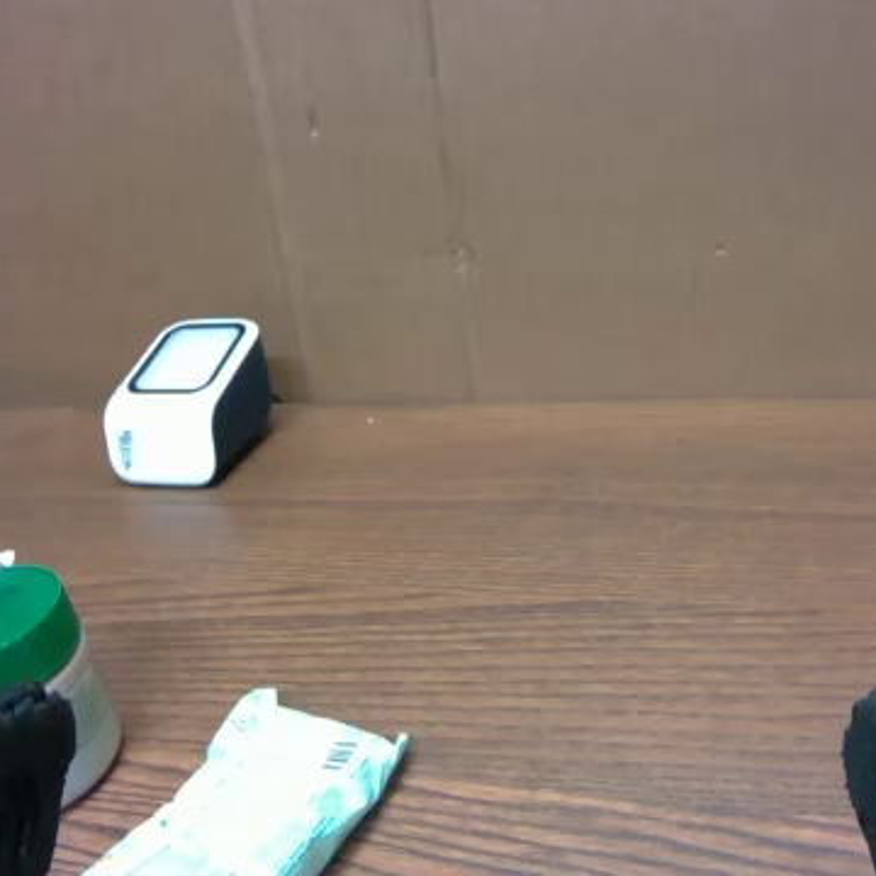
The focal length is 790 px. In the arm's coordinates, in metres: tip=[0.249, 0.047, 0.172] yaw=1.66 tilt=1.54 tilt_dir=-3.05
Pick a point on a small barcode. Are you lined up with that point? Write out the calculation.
Small barcode: at (344, 750)
Spot straight below the gripper: below the picture
Gap right in the picture ≈ -0.070 m
Gap up in the picture ≈ 0.150 m
Picture right, in the arm's axes = (cos(yaw), sin(yaw)) = (cos(1.66), sin(1.66)) = (-0.089, 0.996)
Picture up, in the arm's axes = (-sin(yaw), cos(yaw)) = (-0.996, -0.089)
Move = gap right × picture right + gap up × picture up = -0.070 × (-0.089, 0.996) + 0.150 × (-0.996, -0.089) = (-0.143, -0.083) m
New position = tip + move = (0.249, 0.047) + (-0.143, -0.083) = (0.106, -0.036) m
Distance to move = √((-0.143)² + (-0.083)²) = 0.165 m
Lined up (within 0.02 m)? 0.165 ≥ 0.02, so no
